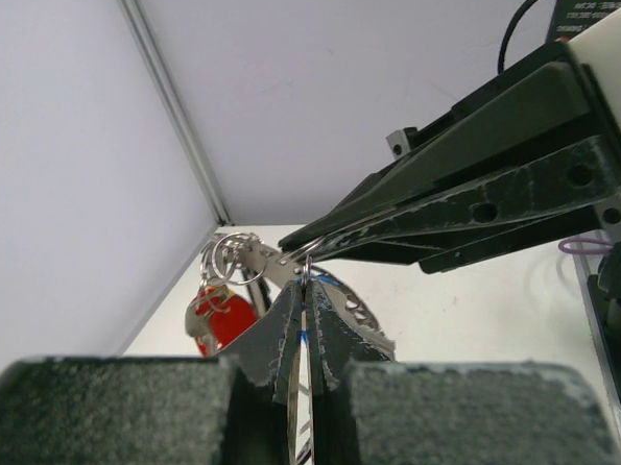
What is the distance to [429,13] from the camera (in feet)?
1.97

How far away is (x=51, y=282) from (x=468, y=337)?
61.5 cm

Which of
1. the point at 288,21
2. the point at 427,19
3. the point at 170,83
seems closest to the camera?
the point at 427,19

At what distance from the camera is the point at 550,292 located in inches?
22.94

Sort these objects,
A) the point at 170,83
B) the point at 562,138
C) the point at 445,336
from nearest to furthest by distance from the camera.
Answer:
the point at 562,138, the point at 445,336, the point at 170,83

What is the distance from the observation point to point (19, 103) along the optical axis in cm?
57.3

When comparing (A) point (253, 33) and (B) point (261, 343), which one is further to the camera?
(A) point (253, 33)

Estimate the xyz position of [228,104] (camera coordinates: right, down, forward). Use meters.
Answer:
(-0.165, -0.256, 0.820)

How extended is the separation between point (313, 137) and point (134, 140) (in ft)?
1.12

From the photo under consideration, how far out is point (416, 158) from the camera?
0.16 metres

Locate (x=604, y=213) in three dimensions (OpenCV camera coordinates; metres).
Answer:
(0.112, -0.007, 0.155)

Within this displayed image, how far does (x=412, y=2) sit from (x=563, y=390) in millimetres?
678

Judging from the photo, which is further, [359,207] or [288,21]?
[288,21]

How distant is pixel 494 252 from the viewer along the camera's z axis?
188 mm

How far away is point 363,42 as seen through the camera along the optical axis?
658 mm

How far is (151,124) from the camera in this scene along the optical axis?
0.81m

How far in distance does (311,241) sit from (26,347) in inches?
23.53

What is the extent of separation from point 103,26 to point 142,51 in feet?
0.29

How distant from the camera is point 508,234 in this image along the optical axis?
0.19 m

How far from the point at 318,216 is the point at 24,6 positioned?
61.7cm

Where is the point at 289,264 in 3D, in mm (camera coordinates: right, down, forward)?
(-9, 13, 170)

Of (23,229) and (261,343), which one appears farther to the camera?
(23,229)

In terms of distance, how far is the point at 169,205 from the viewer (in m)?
0.86
